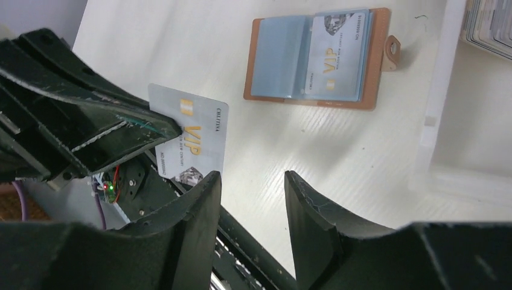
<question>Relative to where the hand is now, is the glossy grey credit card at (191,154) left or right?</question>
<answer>Left</answer>
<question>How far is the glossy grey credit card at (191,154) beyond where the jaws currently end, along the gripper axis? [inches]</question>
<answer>Approximately 1.3 in</answer>
